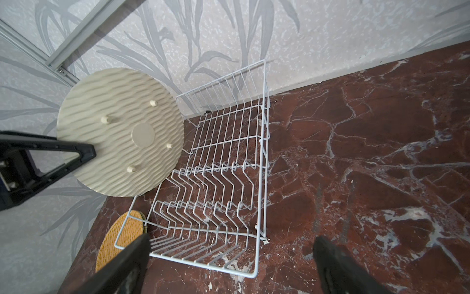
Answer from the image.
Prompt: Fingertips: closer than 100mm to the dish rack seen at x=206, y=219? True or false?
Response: False

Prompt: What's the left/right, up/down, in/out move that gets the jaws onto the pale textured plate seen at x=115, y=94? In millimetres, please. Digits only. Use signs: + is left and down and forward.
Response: (+157, -49, +166)

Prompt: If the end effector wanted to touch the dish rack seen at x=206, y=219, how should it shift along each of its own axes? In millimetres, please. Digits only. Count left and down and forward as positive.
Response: (+62, +252, +237)

